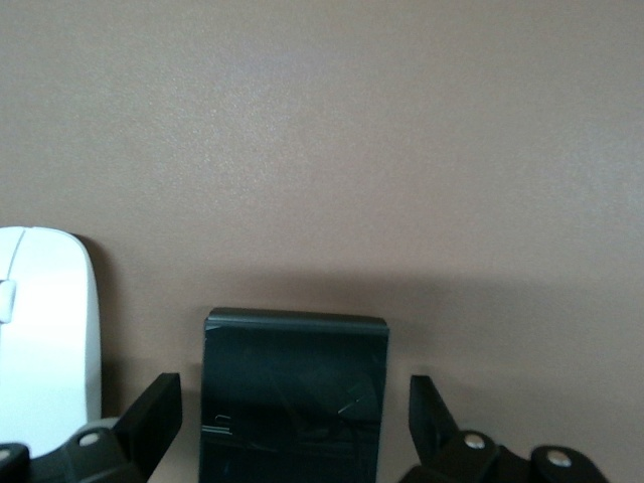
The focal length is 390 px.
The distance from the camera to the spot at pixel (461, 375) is 16.8 centimeters.
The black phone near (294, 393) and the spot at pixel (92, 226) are 10.7 centimeters apart.
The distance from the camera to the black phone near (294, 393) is 14.9 centimeters.
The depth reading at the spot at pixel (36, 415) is 14.1 centimeters.
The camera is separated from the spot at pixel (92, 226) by 16.0 centimeters.
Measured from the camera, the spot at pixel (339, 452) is 15.1 centimeters away.
